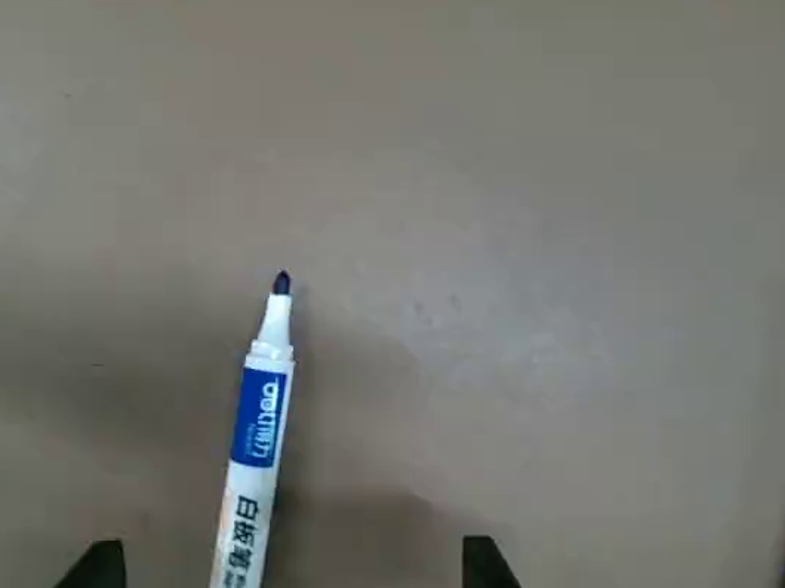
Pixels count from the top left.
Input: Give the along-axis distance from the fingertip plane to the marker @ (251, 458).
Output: 14 mm
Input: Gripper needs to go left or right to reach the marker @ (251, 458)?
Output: Left
